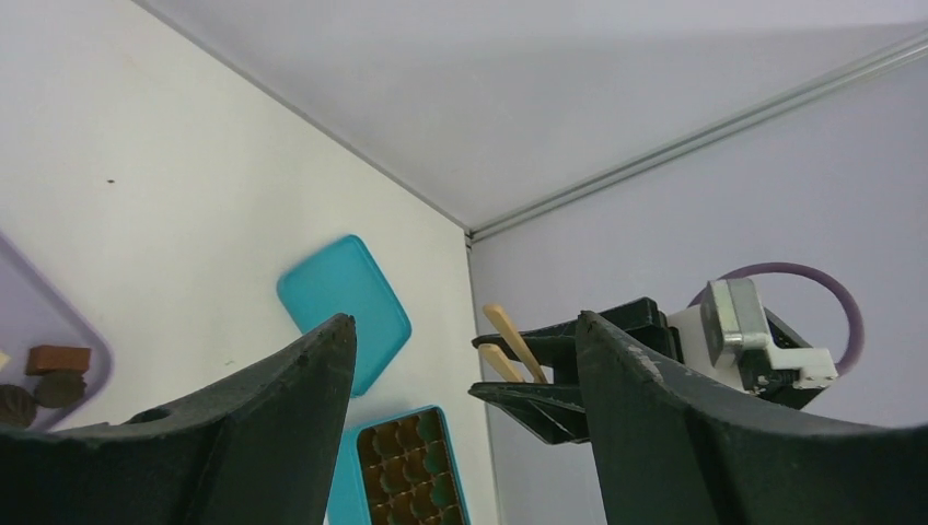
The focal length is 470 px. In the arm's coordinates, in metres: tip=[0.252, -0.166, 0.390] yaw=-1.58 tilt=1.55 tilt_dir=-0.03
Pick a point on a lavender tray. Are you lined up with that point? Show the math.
Lavender tray: at (39, 322)
Going straight down, the gripper lands at: (1, 488)
Offset right in the image ~ -0.035 m (measured in the arm's xy plane; from this camera angle, the point appears right of the landing spot)
Offset up in the image ~ 0.112 m
Image right, in the arm's axes = (cos(yaw), sin(yaw)) = (cos(-1.58), sin(-1.58)) = (-0.009, -1.000)
Image up, in the arm's axes = (-sin(yaw), cos(yaw)) = (1.000, -0.009)
Move = offset right * image right + offset up * image up = -0.035 * (-0.009, -1.000) + 0.112 * (1.000, -0.009) = (0.112, 0.034) m
Goal = tip + move = (0.252, -0.166) + (0.112, 0.034) = (0.364, -0.132) m
Length of the move = sqrt(0.112**2 + 0.034**2) = 0.117 m
Lined up (within 0.02 m)? 0.117 >= 0.02, so no
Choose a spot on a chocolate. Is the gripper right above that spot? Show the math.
Chocolate: at (59, 393)
Going straight down, the gripper lands at: (1, 488)
Offset right in the image ~ -0.003 m
Offset up in the image ~ 0.061 m
Image right, in the arm's axes = (cos(yaw), sin(yaw)) = (cos(-1.58), sin(-1.58)) = (-0.009, -1.000)
Image up, in the arm's axes = (-sin(yaw), cos(yaw)) = (1.000, -0.009)
Move = offset right * image right + offset up * image up = -0.003 * (-0.009, -1.000) + 0.061 * (1.000, -0.009) = (0.061, 0.002) m
Goal = tip + move = (0.252, -0.166) + (0.061, 0.002) = (0.313, -0.164) m
Length of the move = sqrt(0.061**2 + 0.002**2) = 0.061 m
Lined up (within 0.02 m)? 0.061 >= 0.02, so no
